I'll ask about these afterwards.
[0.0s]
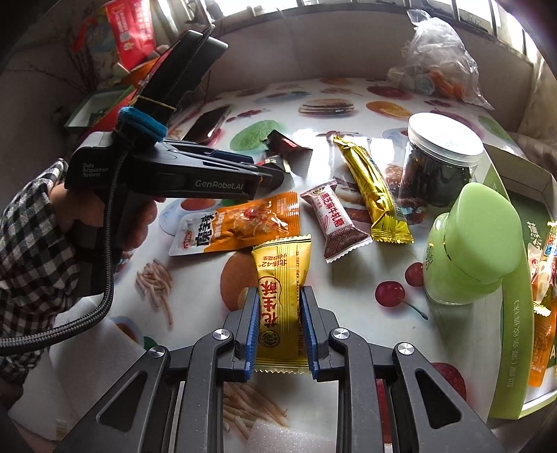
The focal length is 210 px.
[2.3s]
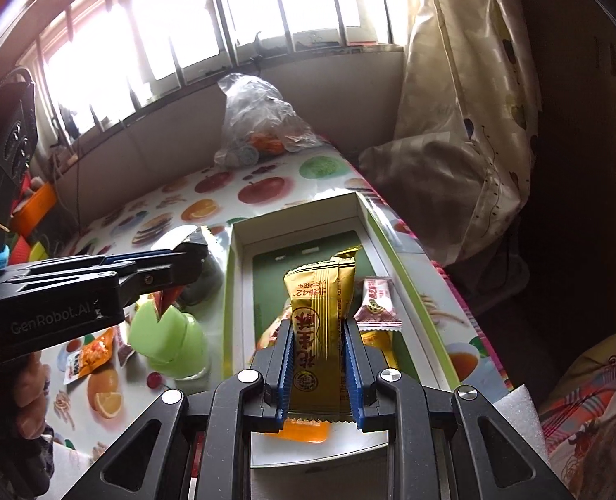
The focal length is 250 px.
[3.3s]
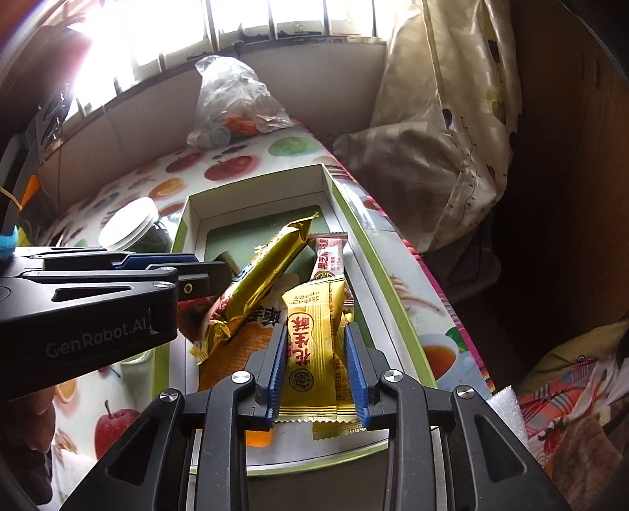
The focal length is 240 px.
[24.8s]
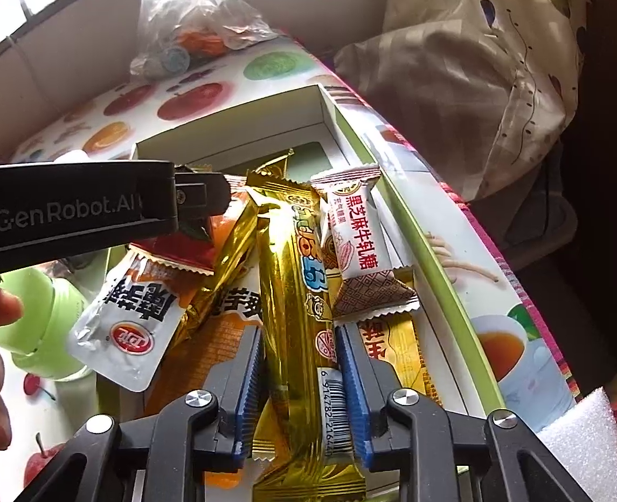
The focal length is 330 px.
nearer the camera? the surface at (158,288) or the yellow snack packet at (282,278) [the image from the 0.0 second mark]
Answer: the yellow snack packet at (282,278)
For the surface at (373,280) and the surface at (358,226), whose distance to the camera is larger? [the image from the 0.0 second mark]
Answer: the surface at (358,226)
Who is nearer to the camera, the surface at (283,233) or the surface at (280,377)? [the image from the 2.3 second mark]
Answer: the surface at (280,377)
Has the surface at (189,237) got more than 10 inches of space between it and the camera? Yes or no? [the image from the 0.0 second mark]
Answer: no
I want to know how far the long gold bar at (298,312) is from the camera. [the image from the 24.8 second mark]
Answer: 4.2 inches
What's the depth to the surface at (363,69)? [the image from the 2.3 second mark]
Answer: 20.7 inches
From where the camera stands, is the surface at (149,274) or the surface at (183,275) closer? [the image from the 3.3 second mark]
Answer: the surface at (149,274)
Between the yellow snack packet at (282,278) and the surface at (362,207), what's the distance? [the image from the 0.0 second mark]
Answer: 3.8 inches
